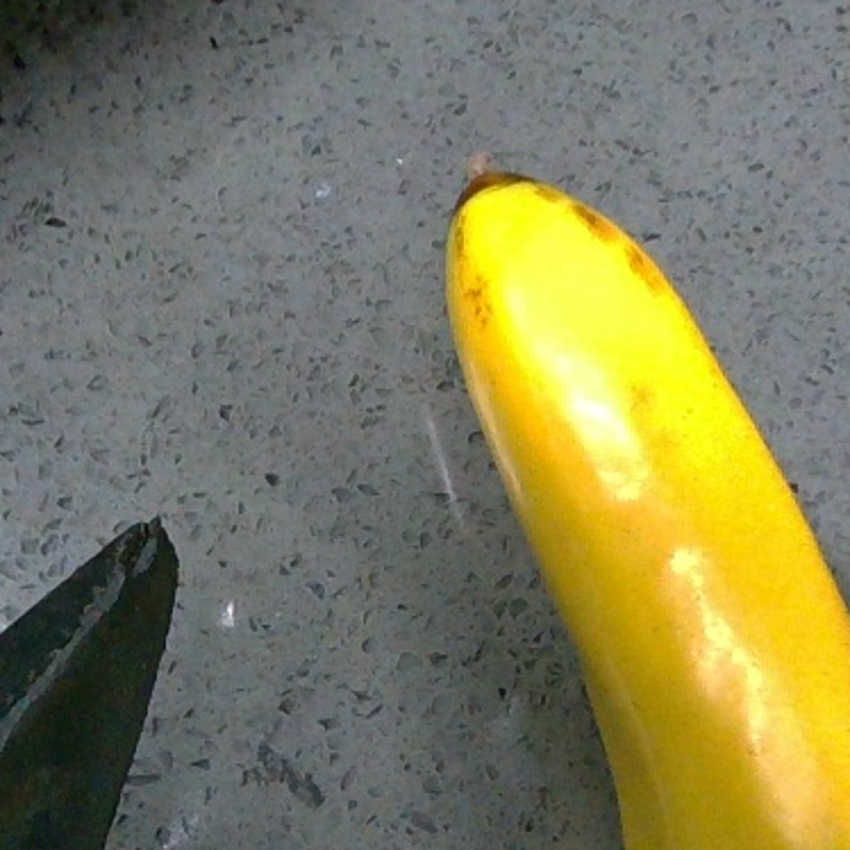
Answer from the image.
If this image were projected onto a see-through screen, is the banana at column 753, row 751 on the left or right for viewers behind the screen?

left

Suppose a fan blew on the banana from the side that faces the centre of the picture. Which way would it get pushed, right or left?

right

